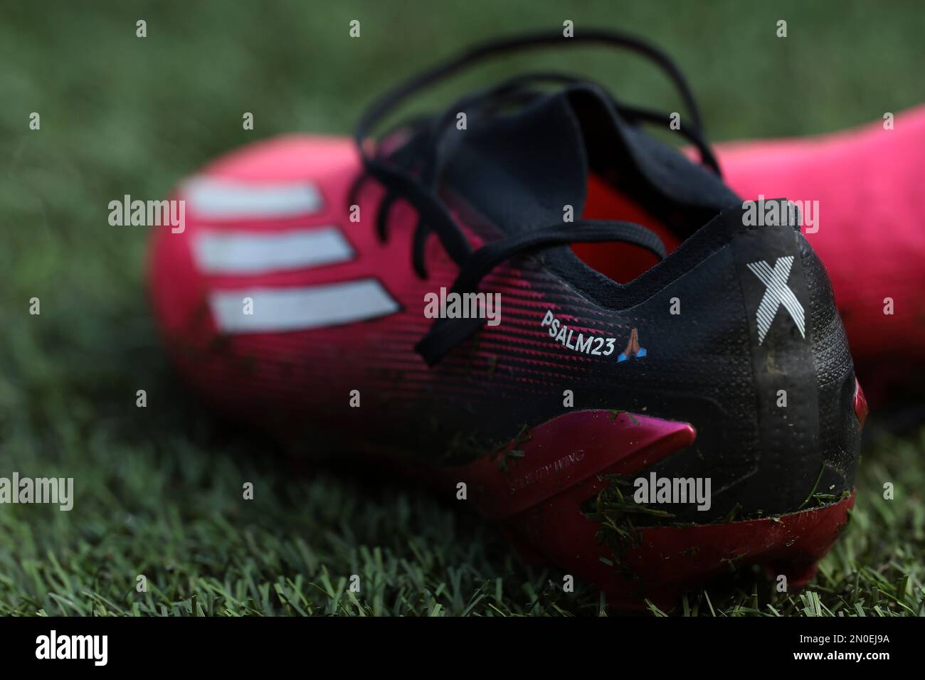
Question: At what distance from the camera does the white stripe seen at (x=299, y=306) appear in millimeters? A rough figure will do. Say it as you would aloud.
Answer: Four hundred fifty-five millimetres

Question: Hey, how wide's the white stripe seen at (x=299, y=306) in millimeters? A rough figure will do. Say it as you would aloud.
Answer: Fourteen millimetres

